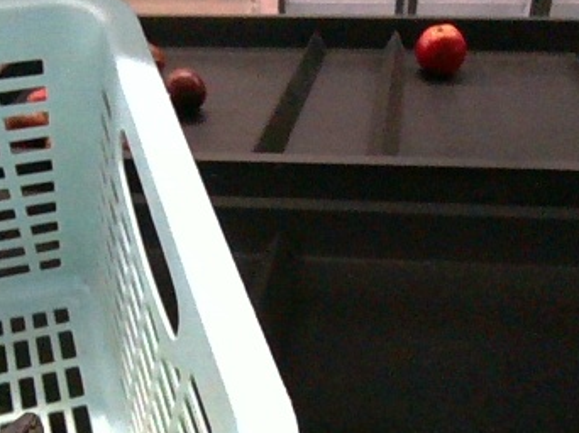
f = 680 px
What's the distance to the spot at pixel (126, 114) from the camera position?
About 11.4 inches.
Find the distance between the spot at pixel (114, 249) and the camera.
Its depth is about 13.6 inches.
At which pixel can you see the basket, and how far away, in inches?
(217, 388), 8.2 inches
